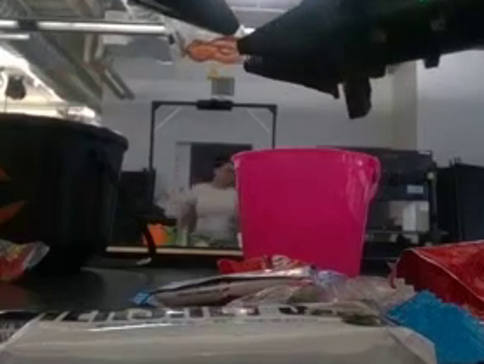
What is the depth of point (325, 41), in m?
0.391
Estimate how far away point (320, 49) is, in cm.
40.1
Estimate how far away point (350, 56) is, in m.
0.454
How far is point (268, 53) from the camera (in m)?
0.420
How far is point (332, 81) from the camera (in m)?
0.442
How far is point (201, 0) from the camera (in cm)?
40.2
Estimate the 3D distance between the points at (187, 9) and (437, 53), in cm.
18.5
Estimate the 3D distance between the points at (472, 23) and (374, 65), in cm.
7.3
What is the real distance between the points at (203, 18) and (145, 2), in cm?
4.2
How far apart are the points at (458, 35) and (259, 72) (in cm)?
15.0
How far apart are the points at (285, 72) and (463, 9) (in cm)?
13.6
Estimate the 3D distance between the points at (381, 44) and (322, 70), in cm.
5.9
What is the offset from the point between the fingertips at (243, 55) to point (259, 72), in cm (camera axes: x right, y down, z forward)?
1.2, 1.2, 0.9
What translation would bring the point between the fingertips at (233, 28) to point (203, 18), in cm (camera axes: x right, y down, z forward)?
-2.0, -0.1, -2.3
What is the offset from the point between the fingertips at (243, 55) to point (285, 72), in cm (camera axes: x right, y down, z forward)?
3.3, 1.3, 0.4
